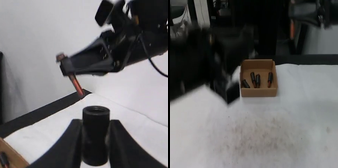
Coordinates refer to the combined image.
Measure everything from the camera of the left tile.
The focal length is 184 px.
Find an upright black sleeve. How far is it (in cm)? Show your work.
Location: (96, 143)
Endpoints: (94, 165), (96, 105)
Apparent span = sqrt((96 - 94)^2 + (165 - 105)^2) = 60 px
Actual span ≈ 3.4 cm
Depth = focal length * actual span / apparent span = 184 * 3.4 / 60 = 10.4 cm
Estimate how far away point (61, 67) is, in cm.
27.4
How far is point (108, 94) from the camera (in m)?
0.86
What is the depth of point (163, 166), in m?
0.07
